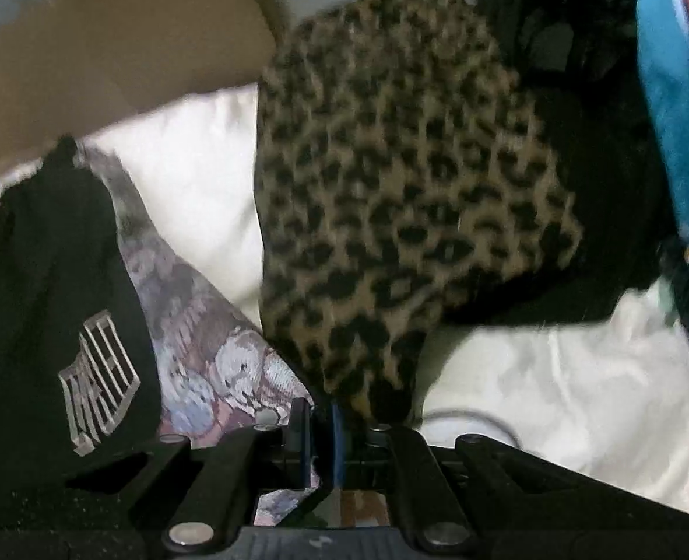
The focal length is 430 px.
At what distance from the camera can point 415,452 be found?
8.3cm

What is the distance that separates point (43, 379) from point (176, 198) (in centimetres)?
20.1

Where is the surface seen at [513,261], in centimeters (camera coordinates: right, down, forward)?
(9.3, -1.1, 22.7)

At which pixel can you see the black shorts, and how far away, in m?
(19, 283), 0.339 m

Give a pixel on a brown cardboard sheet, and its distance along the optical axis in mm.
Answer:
(95,62), 427 mm

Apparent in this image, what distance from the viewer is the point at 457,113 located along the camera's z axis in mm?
270

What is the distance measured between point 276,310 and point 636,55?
33.4 cm

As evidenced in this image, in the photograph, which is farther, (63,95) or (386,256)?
(63,95)

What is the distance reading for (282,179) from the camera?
0.897ft

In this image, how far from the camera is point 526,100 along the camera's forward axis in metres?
0.291

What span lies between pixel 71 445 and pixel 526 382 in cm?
31.1

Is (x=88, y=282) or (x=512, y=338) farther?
(x=88, y=282)

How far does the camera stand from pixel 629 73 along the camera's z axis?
265 mm

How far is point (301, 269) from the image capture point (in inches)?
10.25

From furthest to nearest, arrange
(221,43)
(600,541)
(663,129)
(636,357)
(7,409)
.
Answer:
(221,43)
(7,409)
(636,357)
(663,129)
(600,541)

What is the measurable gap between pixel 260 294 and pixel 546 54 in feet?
1.018

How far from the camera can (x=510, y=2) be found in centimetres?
32.8

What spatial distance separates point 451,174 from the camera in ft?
0.838

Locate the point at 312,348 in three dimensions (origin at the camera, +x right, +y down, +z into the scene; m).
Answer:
(-0.018, 0.039, 0.243)

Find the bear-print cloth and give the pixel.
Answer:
[211, 342]
